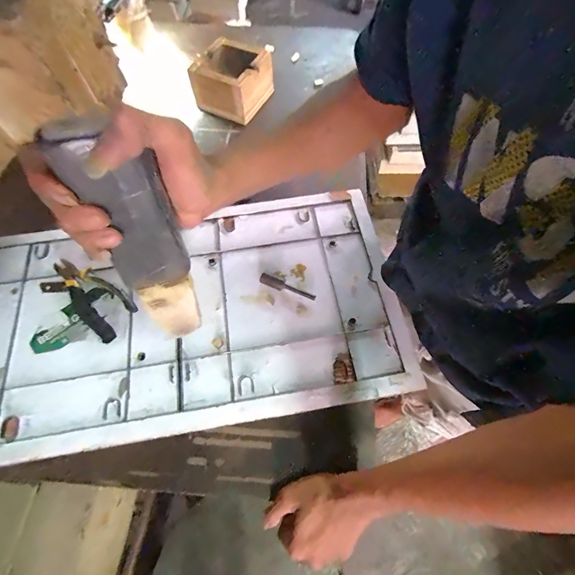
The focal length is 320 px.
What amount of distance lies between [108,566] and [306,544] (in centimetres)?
56.2

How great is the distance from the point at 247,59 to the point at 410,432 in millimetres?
1220

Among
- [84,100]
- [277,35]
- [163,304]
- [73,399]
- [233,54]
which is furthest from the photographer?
[277,35]

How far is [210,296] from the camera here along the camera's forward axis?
46.5 centimetres

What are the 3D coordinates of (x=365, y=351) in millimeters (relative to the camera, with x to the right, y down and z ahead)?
(107, 88, 434)

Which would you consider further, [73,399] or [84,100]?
[73,399]

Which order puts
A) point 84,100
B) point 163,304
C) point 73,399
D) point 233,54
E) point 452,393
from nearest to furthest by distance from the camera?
point 163,304 → point 84,100 → point 73,399 → point 452,393 → point 233,54

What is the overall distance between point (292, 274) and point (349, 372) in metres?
0.164

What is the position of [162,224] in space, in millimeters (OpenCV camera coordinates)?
(-92, -46, 234)

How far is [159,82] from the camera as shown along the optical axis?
33.40 inches

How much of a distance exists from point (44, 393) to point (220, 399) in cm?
22.8

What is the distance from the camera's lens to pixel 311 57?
28.85 inches

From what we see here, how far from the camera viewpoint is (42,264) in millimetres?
490

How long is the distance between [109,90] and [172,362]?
340mm

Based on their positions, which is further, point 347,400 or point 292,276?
point 292,276

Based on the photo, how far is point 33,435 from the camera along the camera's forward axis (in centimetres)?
38.9

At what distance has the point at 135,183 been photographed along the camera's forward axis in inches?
7.96

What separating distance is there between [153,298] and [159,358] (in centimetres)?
17.6

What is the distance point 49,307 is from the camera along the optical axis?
46.4cm

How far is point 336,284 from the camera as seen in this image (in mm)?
476

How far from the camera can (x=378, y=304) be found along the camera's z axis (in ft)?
1.516

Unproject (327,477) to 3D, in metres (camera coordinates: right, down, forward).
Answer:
(0.046, 0.219, 0.366)

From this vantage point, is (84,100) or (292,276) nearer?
(84,100)
